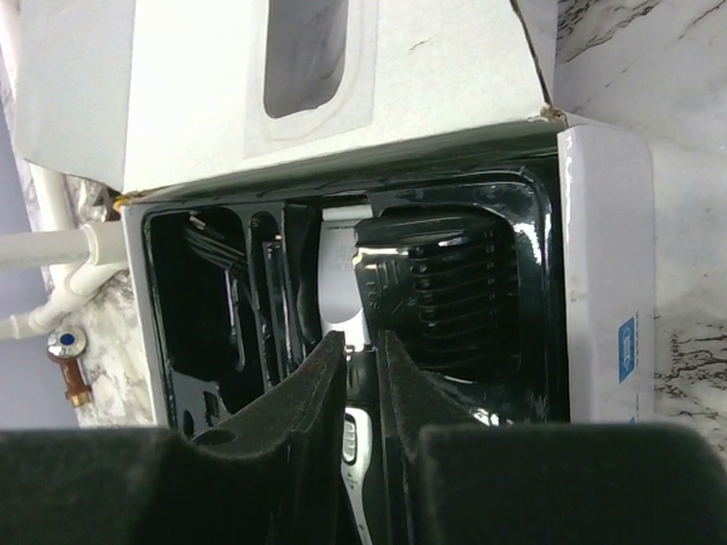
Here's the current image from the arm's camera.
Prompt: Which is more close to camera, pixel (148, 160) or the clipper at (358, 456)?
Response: clipper at (358, 456)

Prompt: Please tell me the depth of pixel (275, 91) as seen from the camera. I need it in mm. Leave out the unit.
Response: 190

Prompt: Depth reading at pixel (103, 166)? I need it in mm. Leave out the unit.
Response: 282

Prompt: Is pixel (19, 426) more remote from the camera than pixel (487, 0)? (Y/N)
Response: Y

